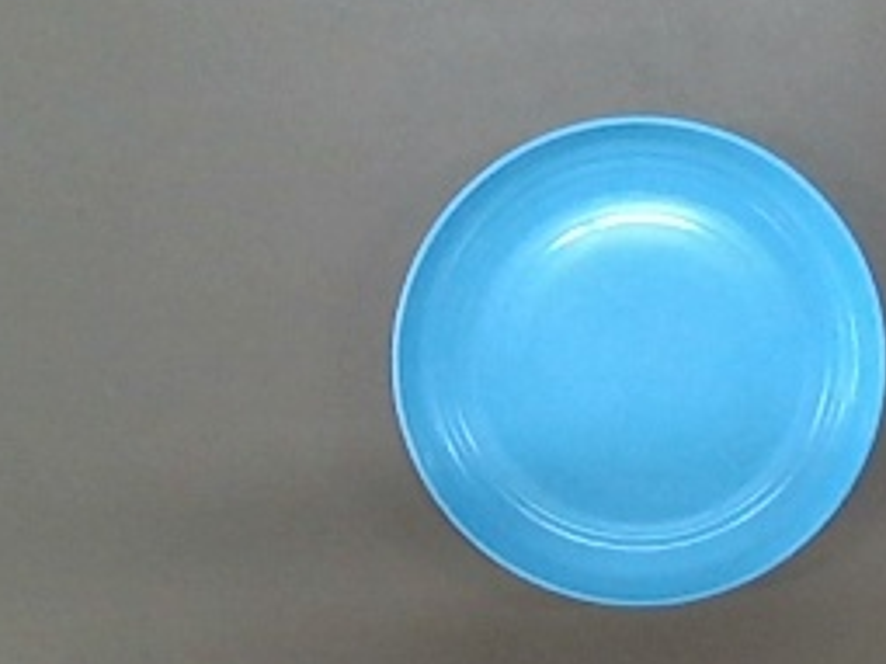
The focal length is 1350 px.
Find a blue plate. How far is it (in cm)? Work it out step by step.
Location: (641, 318)
Edge pixels: (394, 361), (884, 361)
Apparent size = 884 - 394 = 490 px
Actual size ≈ 19.6 cm
Distance from the camera = focal length * actual size / apparent size = 1350 * 19.6 / 490 = 54.0 cm
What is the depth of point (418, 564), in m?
0.567
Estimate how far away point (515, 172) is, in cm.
53.5
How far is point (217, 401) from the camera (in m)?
0.559
